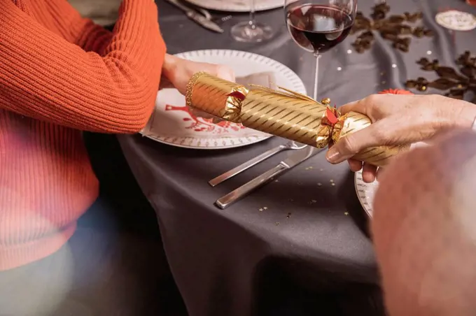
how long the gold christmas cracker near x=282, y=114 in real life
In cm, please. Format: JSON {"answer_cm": 31}
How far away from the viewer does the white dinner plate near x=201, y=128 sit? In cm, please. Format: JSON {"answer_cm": 114}
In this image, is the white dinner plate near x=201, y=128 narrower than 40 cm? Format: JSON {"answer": true}
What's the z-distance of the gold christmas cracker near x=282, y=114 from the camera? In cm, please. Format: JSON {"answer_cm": 97}
